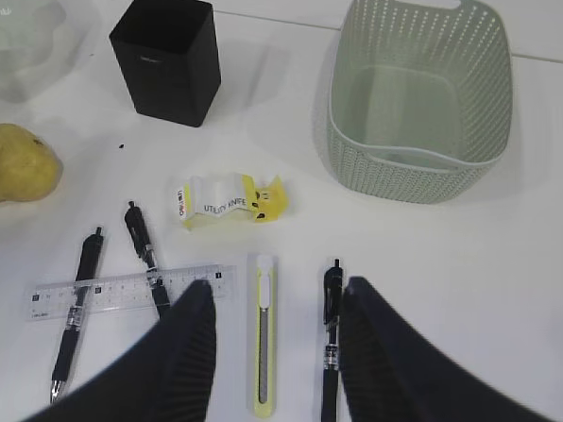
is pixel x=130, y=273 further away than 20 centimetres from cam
Yes
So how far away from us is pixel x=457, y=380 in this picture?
About 7.5 centimetres
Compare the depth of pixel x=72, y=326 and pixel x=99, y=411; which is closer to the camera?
Pixel x=99, y=411
